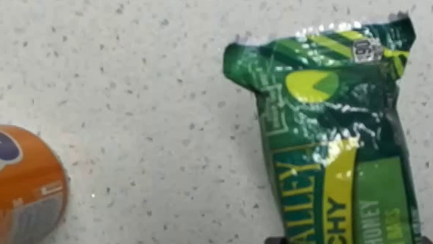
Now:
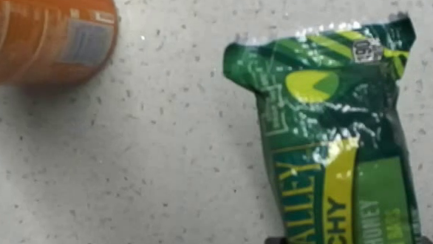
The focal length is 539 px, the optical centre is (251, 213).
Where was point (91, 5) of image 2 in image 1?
[36, 183]
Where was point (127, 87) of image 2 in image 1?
[81, 243]
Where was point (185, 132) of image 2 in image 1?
out of view
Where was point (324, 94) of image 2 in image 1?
moved
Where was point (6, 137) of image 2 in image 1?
out of view
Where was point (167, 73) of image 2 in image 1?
[120, 228]
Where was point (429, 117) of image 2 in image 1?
out of view
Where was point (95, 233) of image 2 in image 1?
out of view
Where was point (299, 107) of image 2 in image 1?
moved
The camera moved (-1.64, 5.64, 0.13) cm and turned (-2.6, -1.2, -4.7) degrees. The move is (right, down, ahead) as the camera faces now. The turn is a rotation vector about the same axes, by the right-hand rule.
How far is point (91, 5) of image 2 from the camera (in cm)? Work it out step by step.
In image 1: (36, 183)
Lens distortion: small
Without the rotation = (36, 183) rotated by (2.6, 1.2, 4.7) degrees = (52, 142)
Shift in y = 142 - 5 = 137 px
Pixels from centre = 142 - 213 = -71 px
Depth = (focal length * move down - pixels from centre * move ahead) / shift = (539 * 5.64 - (-71) * 0.13) / 137 = (3039.96 - (-9.23)) / 137 = 3049.19 / 137 = 22.3 cm
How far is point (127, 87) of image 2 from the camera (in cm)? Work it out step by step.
In image 1: (81, 243)
Lens distortion: small
Without the rotation = (81, 243) rotated by (2.6, 1.2, 4.7) degrees = (93, 205)
Shift in y = 205 - 87 = 118 px
Pixels from centre = 205 - 213 = -8 px
Depth = (focal length * move down - pixels from centre * move ahead) / shift = (539 * 5.64 - (-8) * 0.13) / 118 = (3039.96 - (-1.04)) / 118 = 3041 / 118 = 25.8 cm
